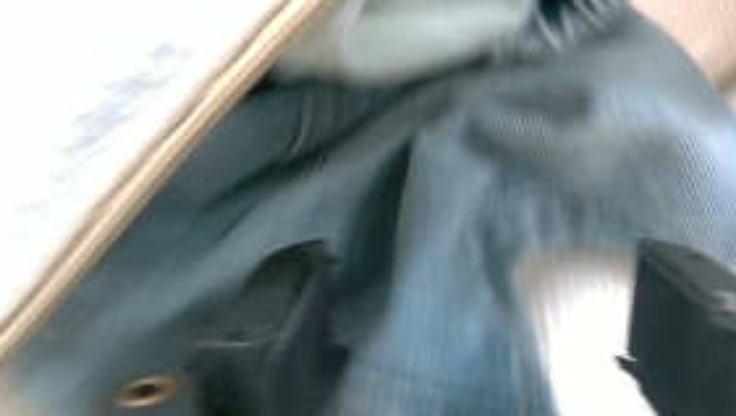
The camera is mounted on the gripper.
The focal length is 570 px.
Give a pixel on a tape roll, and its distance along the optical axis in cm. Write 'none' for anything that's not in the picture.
none

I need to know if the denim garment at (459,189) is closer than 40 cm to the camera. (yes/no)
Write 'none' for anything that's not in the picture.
Yes

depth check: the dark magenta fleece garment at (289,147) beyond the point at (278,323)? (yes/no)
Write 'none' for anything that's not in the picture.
none

